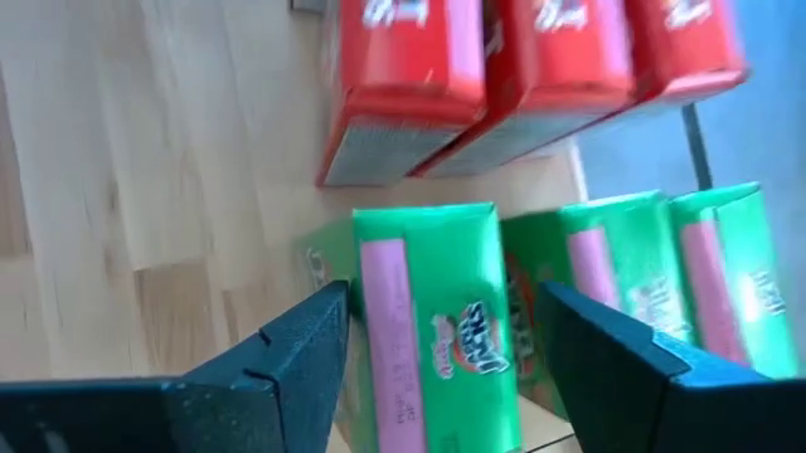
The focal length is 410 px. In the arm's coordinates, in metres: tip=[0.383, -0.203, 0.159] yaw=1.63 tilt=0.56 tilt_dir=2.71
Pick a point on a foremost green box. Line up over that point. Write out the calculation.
Foremost green box: at (430, 390)
Spot straight below the gripper: (450, 296)
Gap right in the image: about -0.007 m
Gap up in the image: about -0.023 m
Image right, in the arm's axes = (cos(yaw), sin(yaw)) = (cos(1.63), sin(1.63)) = (-0.059, 0.998)
Image up, in the arm's axes = (-sin(yaw), cos(yaw)) = (-0.998, -0.059)
Move = gap right * image right + gap up * image up = -0.007 * (-0.059, 0.998) + (-0.023) * (-0.998, -0.059) = (0.023, -0.006) m
New position = tip + move = (0.383, -0.203) + (0.023, -0.006) = (0.406, -0.209) m
Length of the move = sqrt(0.023^2 + (-0.006)^2) = 0.024 m
Already lined up (within 0.02 m)? 0.024 >= 0.02, so no
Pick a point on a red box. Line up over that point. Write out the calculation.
Red box: at (404, 43)
Spot straight below the gripper: (450, 296)
Gap right in the image: about -0.014 m
Gap up in the image: about 0.066 m
Image right, in the arm's axes = (cos(yaw), sin(yaw)) = (cos(1.63), sin(1.63)) = (-0.059, 0.998)
Image up, in the arm's axes = (-sin(yaw), cos(yaw)) = (-0.998, -0.059)
Move = gap right * image right + gap up * image up = -0.014 * (-0.059, 0.998) + 0.066 * (-0.998, -0.059) = (-0.065, -0.018) m
New position = tip + move = (0.383, -0.203) + (-0.065, -0.018) = (0.318, -0.221) m
Length of the move = sqrt((-0.065)^2 + (-0.018)^2) = 0.067 m
Already lined up (within 0.02 m)? 0.067 >= 0.02, so no
